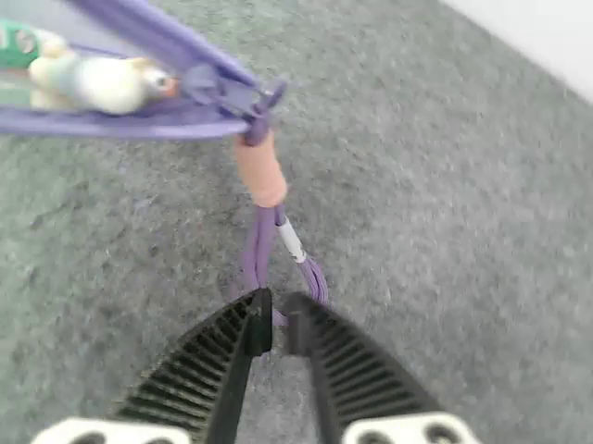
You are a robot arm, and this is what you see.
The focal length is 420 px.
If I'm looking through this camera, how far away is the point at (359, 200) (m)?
0.277m.
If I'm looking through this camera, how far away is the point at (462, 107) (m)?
0.318m.
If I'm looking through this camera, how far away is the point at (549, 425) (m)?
0.248m.
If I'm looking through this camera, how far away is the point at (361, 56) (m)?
0.319m.
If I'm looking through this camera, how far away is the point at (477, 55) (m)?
0.339m.
